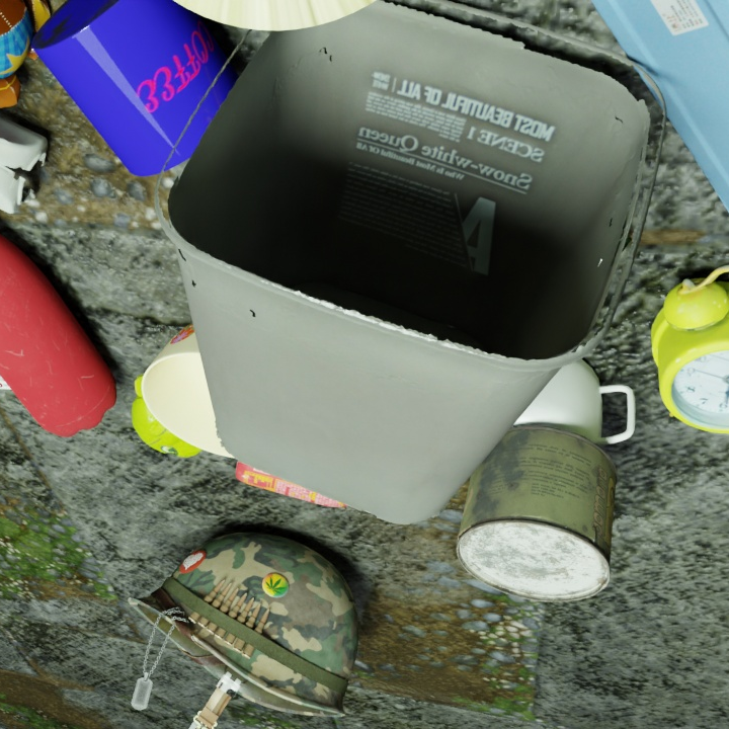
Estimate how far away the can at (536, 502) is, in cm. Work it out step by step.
Endpoints: (536, 425), (536, 600)
True size ≈ 11.0 cm
Size in the image = 600 − 425 = 175 px
Focal length ≈ 930 px
Depth = focal length × true size ÷ size in the image = 930 × 11.0 ÷ 175 = 58.5 cm
